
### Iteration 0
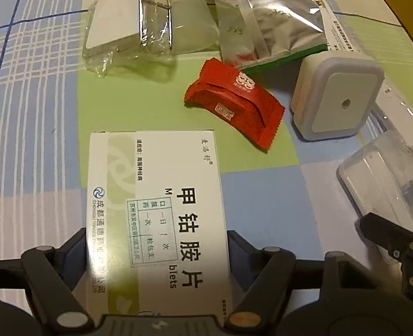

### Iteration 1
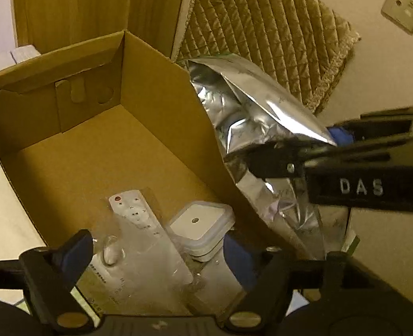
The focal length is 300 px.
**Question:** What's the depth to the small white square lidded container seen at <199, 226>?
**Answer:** 297 mm

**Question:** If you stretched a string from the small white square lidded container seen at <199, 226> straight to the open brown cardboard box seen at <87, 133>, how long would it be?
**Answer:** 215 mm

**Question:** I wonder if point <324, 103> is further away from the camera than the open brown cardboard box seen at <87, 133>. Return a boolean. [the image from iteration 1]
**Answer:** true

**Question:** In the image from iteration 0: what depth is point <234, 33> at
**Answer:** 208 mm

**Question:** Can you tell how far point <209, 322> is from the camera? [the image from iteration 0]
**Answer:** 62 mm

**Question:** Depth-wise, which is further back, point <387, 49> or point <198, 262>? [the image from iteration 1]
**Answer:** point <387, 49>

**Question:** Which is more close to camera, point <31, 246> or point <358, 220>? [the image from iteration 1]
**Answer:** point <31, 246>

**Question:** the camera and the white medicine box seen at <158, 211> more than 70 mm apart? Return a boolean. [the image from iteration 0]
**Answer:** true

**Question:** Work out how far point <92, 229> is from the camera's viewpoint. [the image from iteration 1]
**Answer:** 308 mm

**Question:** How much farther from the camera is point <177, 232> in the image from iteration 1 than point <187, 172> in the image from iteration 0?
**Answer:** 146 mm

